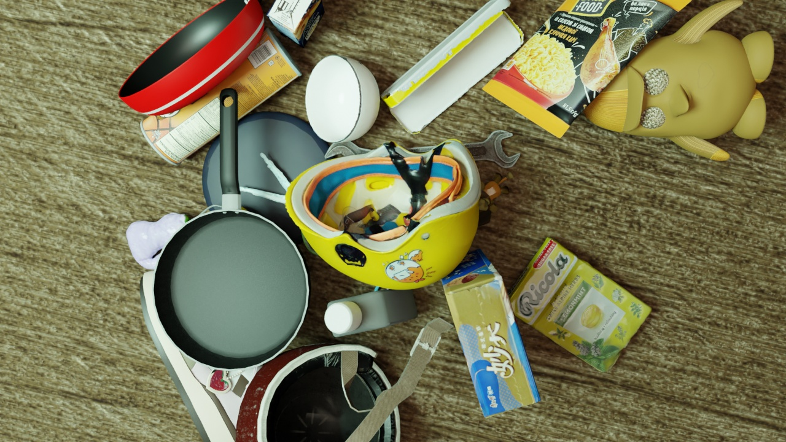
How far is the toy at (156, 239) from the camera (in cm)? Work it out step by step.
Opposite edges: (182, 213), (145, 269)
Physical size parallel to the image plane ~ 9.6 cm
Size in the image = sqrt((182 - 145)**2 + (269 - 213)**2) = 67 px
Focal length ~ 560 px
Depth = focal length * physical size / size in the image = 560 * 9.6 / 67 = 80.2 cm
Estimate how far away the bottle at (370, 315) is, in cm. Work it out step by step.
Opposite edges: (325, 323), (414, 298)
Physical size parallel to the image plane ~ 12.0 cm
Size in the image = sqrt((414 - 325)**2 + (323 - 298)**2) = 92 px
Depth = focal length * physical size / size in the image = 560 * 12.0 / 92 = 73.0 cm
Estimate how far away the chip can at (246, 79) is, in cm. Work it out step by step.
Opposite edges: (153, 148), (287, 52)
Physical size parallel to the image plane ~ 22.6 cm
Size in the image = sqrt((287 - 153)**2 + (148 - 52)**2) = 165 px
Depth = focal length * physical size / size in the image = 560 * 22.6 / 165 = 76.7 cm
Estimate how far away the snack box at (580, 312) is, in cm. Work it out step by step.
Opposite edges: (524, 271), (628, 342)
Physical size parallel to the image plane ~ 17.9 cm
Size in the image = sqrt((628 - 524)**2 + (342 - 271)**2) = 126 px
Depth = focal length * physical size / size in the image = 560 * 17.9 / 126 = 79.6 cm
